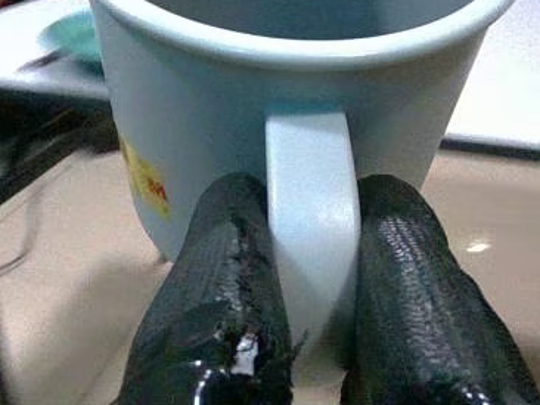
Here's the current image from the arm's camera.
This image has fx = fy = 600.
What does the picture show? Two black gripper fingers are on either side of the handle of a pale mug standing on a light surface.
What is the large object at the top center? It is a pale blue-grey mug.
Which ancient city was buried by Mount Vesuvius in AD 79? Pompeii was buried when Mount Vesuvius erupted in AD 79.
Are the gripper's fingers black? Yes, the gripper's fingers are black.
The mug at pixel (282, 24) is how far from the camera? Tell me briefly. Around 6.1 in.
